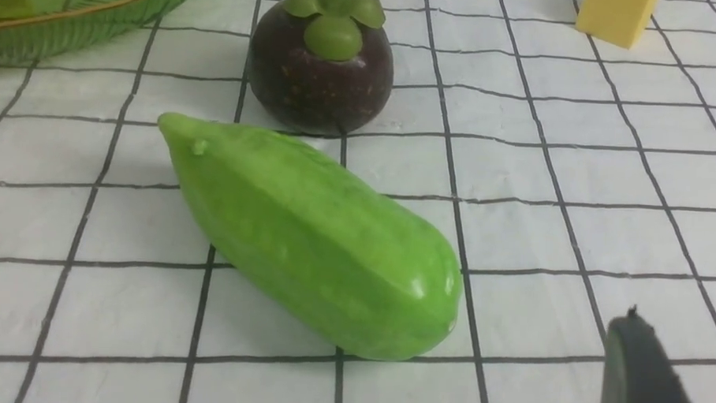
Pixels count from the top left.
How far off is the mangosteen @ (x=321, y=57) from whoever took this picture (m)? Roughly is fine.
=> About 0.30 m
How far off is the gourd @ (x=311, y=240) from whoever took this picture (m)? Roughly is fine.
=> About 0.23 m
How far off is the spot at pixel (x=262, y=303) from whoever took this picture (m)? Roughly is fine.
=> About 0.27 m
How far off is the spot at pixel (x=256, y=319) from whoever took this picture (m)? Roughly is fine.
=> About 0.26 m
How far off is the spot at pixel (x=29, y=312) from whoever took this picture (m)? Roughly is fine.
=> About 0.26 m
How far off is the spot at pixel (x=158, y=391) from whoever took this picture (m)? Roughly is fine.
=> About 0.24 m
